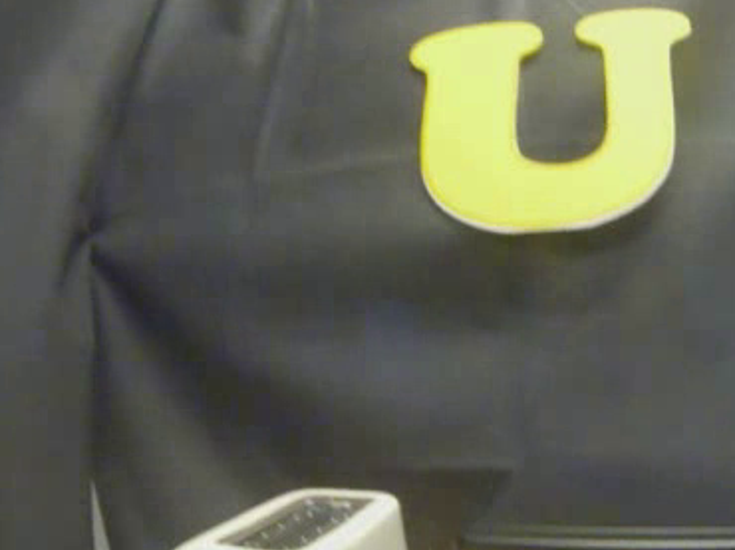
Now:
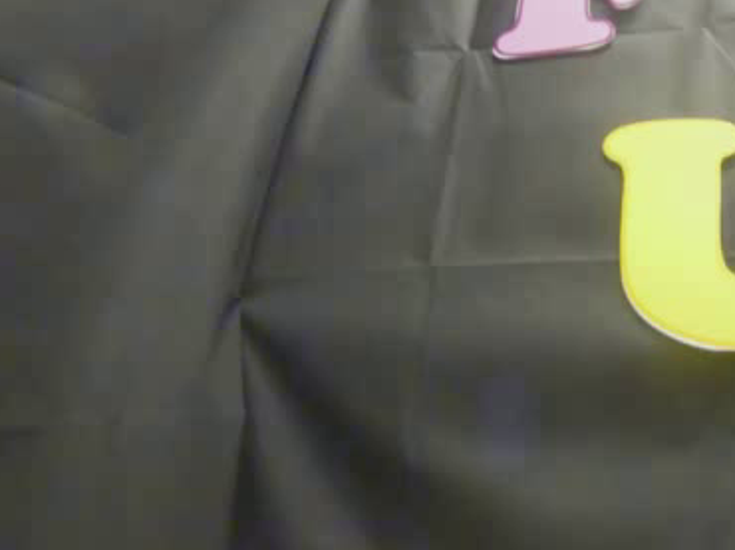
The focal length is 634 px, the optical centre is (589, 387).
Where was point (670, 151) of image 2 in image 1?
[472, 54]
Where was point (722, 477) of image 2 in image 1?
[524, 359]
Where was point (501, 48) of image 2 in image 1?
out of view
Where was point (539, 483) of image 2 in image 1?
[355, 378]
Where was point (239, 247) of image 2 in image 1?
[86, 187]
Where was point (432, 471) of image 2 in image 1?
[261, 376]
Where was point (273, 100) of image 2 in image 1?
[118, 49]
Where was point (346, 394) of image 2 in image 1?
[182, 311]
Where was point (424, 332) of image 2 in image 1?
[246, 245]
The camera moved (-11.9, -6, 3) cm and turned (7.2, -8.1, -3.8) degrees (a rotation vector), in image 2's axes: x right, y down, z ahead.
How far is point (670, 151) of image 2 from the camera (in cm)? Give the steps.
Same point in image 1: (472, 54)
Lens distortion: too large to triangulate
Depth by eye ≈ 74.8 cm
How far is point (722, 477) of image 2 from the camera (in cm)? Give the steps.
Same point in image 1: (524, 359)
Lens distortion: too large to triangulate
Depth by eye ≈ 68.3 cm
